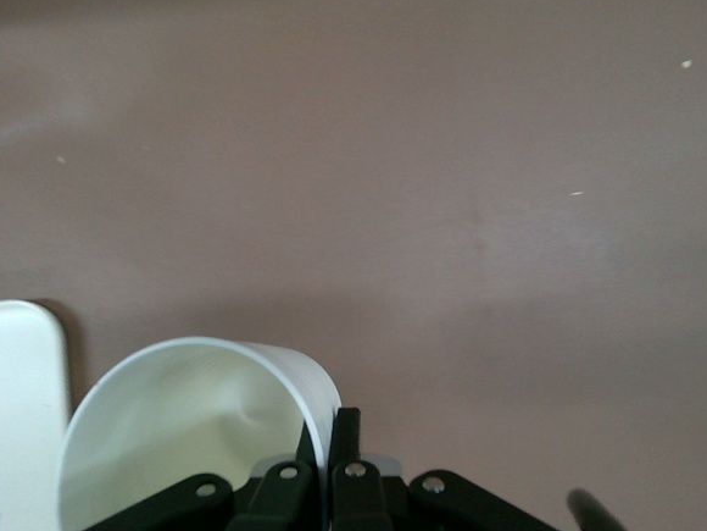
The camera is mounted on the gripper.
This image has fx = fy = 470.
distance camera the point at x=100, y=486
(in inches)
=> 6.0 inches
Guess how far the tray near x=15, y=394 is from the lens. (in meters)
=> 0.343 meters
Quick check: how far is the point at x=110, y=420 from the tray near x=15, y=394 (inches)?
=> 10.0 inches
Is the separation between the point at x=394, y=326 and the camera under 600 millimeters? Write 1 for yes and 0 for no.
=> 1
